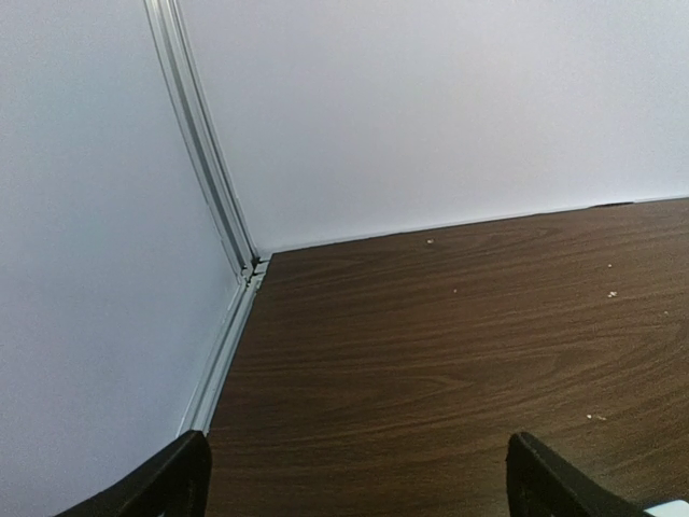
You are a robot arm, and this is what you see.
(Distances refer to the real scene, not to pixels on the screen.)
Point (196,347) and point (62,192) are 22 cm apart.
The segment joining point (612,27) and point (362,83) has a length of 34 cm.
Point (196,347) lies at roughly 36 cm from the camera.
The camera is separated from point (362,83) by 38 cm.
